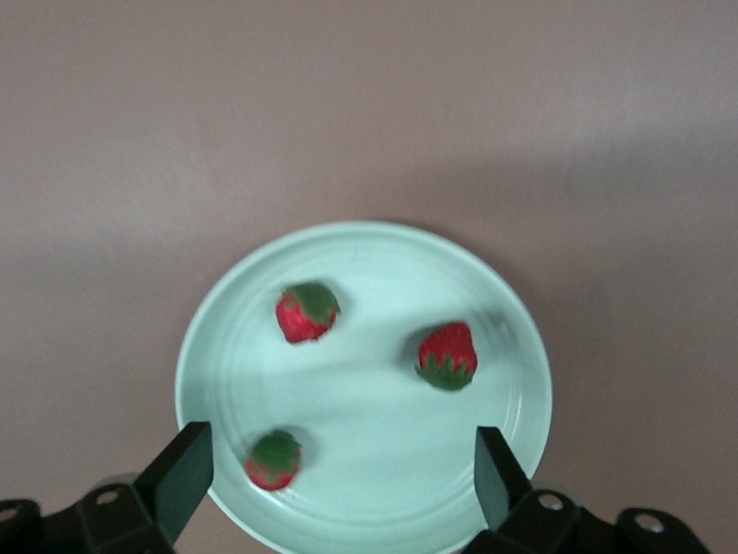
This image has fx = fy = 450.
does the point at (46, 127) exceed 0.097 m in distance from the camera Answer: Yes.
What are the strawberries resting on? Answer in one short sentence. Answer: The strawberries are on a pale green plate.
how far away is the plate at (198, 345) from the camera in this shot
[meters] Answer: Roughly 0.238 m.
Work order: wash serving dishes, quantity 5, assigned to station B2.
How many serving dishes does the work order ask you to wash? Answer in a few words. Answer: 5 serving dishes
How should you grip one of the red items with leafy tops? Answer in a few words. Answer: Gently, to avoid crushing it
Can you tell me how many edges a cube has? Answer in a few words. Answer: Twelve edges
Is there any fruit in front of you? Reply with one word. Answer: Yes
